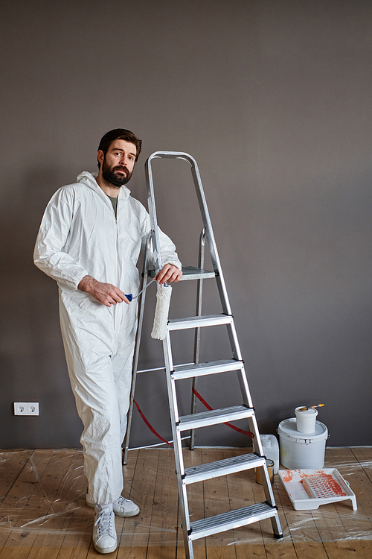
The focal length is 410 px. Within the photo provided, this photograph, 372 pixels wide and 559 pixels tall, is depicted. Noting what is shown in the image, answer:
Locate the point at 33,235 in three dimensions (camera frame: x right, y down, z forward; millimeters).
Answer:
(-901, -262, 2443)

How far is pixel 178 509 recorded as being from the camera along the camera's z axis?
1979mm

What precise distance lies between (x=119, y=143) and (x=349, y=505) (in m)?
2.06

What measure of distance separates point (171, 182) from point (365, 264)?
4.15ft

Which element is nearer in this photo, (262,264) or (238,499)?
(238,499)

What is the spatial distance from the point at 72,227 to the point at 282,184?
1264 mm

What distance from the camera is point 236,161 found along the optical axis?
8.02 ft

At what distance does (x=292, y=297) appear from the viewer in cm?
251

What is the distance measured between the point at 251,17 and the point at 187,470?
243 centimetres

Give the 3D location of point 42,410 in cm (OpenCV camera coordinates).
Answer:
(-88, 80, 252)

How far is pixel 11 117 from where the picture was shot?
2402mm

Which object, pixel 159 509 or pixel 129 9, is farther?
pixel 129 9

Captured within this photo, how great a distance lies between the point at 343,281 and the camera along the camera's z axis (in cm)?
250

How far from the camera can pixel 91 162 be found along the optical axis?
241 cm

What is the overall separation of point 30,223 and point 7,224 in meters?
0.14

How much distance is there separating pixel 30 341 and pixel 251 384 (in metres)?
1.36

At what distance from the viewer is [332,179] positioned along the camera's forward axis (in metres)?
2.46

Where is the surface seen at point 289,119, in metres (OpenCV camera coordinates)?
(0.61, -0.94, 2.43)

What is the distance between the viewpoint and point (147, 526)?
1.88 metres

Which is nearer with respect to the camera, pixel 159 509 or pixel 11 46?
pixel 159 509

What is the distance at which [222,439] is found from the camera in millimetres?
2555
